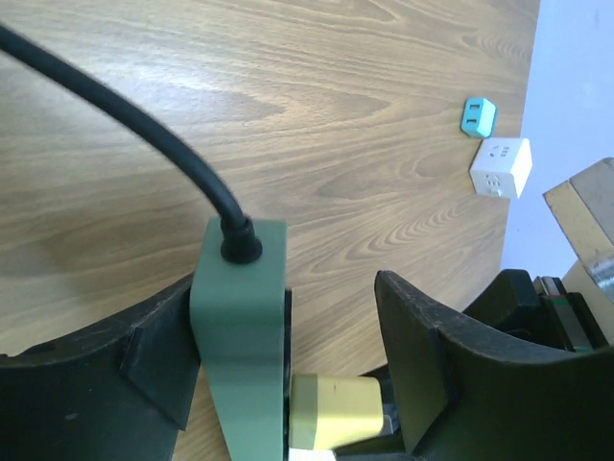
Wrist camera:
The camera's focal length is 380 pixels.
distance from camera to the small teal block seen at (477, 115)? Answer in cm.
45.5 centimeters
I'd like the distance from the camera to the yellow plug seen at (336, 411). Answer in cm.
17.7 centimeters
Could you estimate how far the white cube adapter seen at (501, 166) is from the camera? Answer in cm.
49.1 centimeters
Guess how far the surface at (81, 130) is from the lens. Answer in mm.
174 millimeters
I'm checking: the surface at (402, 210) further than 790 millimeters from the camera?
No
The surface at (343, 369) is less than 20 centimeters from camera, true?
No
